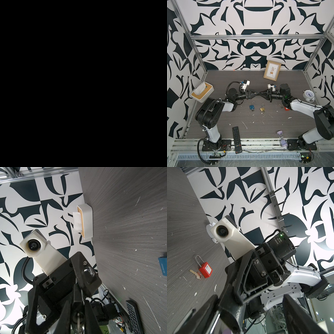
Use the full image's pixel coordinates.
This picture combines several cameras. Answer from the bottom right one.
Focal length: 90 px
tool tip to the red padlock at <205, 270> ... 30.8 cm.
